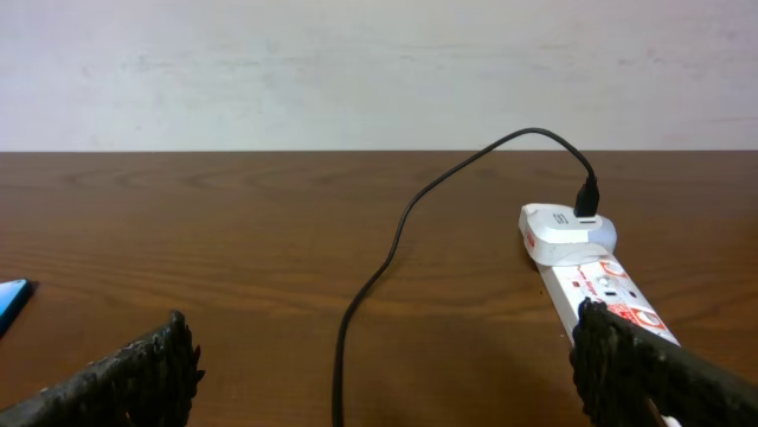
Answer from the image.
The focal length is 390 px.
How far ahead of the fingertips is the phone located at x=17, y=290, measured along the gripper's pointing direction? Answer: 21.7 centimeters.
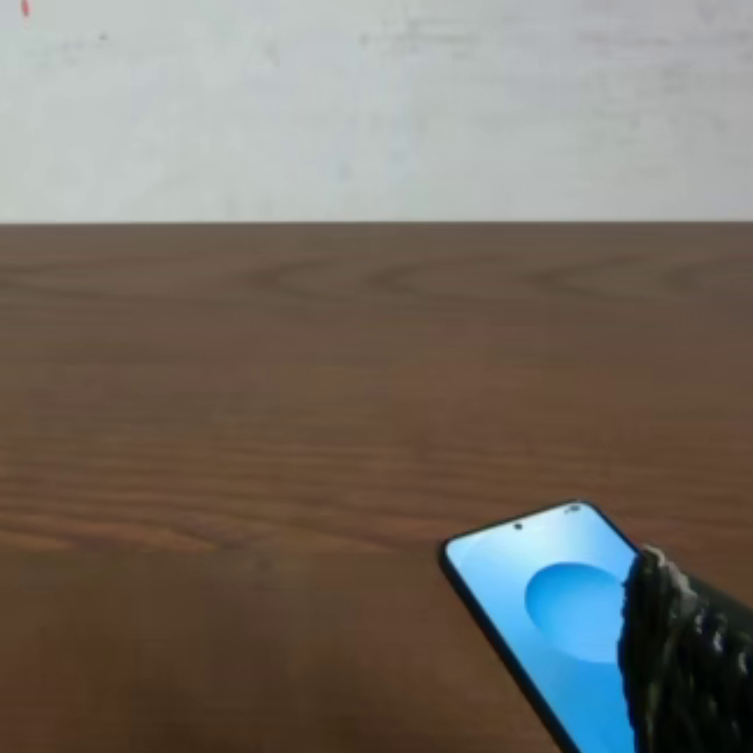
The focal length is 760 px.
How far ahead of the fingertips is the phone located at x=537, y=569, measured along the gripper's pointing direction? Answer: 15.6 centimeters.
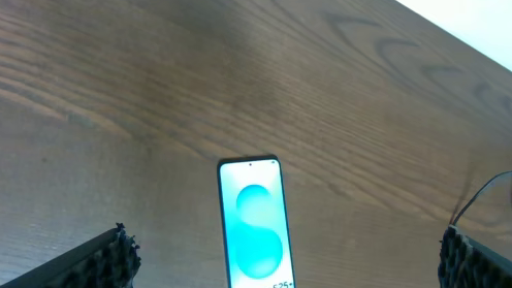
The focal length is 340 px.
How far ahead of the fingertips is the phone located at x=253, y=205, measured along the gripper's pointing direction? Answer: 23.0 centimeters.
